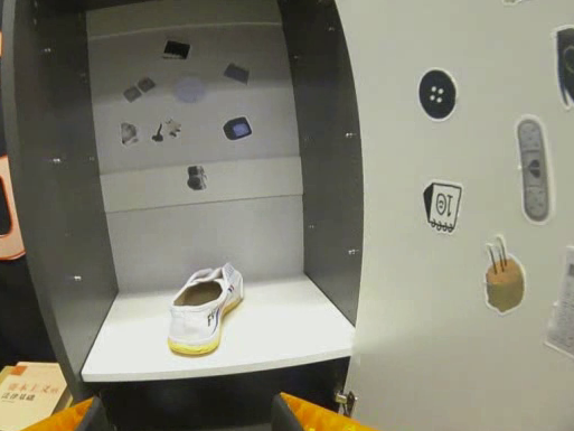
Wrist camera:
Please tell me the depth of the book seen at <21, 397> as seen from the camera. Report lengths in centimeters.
Approx. 45.3 centimeters.
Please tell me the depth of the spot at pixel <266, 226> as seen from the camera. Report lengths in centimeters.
Approx. 61.2 centimeters.
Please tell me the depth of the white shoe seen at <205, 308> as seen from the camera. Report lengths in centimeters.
Approx. 38.8 centimeters.
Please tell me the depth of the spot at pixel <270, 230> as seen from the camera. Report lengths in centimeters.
Approx. 61.5 centimeters.
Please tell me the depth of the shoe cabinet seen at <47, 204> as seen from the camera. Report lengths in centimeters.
Approx. 30.6 centimeters.
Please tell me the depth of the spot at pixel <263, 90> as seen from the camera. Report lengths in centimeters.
Approx. 57.6 centimeters.
